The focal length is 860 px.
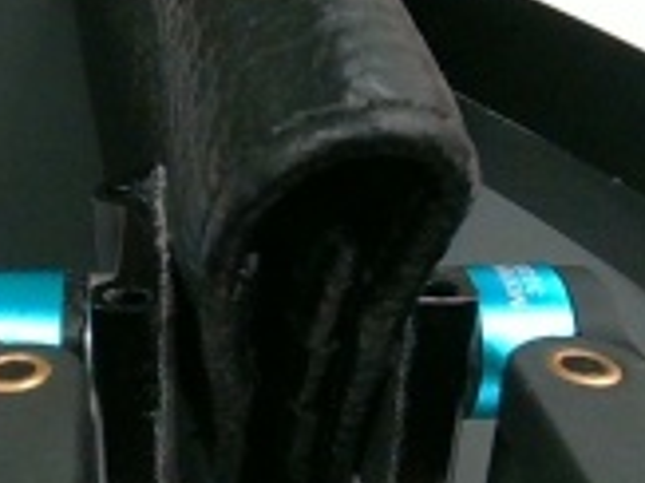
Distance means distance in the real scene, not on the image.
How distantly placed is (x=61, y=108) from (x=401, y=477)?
0.140 meters

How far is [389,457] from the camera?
0.087m

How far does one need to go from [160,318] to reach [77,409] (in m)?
0.015

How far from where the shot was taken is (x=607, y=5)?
0.898 feet

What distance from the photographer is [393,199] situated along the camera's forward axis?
0.205ft

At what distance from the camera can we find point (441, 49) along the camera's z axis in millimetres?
207

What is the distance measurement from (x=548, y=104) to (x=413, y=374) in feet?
0.416

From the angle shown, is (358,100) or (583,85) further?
(583,85)

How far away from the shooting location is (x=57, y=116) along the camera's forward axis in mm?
194

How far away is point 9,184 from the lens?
0.179 meters

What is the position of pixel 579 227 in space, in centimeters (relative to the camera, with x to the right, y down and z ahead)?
(5.1, -0.2, 18.7)

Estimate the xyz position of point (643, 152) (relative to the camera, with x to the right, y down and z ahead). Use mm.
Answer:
(63, -18, 188)

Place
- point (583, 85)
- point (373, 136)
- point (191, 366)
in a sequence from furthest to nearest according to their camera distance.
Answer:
1. point (583, 85)
2. point (191, 366)
3. point (373, 136)

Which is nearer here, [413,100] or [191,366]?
[413,100]

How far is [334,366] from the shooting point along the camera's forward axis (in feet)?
0.242

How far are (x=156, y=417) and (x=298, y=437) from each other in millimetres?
14

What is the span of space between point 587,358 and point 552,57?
125 mm

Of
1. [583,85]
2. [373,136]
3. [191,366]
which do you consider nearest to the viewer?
[373,136]

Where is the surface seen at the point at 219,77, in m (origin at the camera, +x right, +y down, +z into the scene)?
(-0.008, -0.012, 0.065)

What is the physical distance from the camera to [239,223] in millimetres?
58

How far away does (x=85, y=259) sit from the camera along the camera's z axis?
0.550ft
